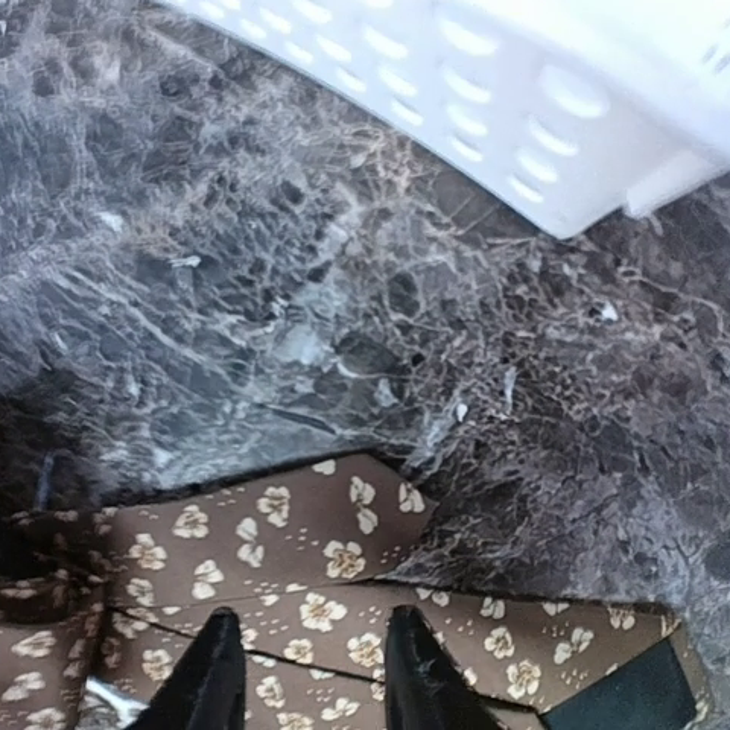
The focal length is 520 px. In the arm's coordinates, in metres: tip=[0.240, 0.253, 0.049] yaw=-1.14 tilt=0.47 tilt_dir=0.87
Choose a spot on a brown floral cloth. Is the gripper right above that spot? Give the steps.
Brown floral cloth: at (291, 548)
Going straight down, the gripper lands at: (344, 560)
Offset right in the image ≈ -0.014 m
Offset up in the image ≈ 0.002 m
Image right, in the arm's axes = (cos(yaw), sin(yaw)) = (cos(-1.14), sin(-1.14)) = (0.418, -0.909)
Image up, in the arm's axes = (-sin(yaw), cos(yaw)) = (0.909, 0.418)
Move = offset right * image right + offset up * image up = -0.014 * (0.418, -0.909) + 0.002 * (0.909, 0.418) = (-0.004, 0.014) m
Goal = tip + move = (0.240, 0.253) + (-0.004, 0.014) = (0.236, 0.267) m
Distance to move = sqrt((-0.004)^2 + 0.014^2) = 0.015 m
Lined up (within 0.02 m)? 0.015 < 0.02, so yes
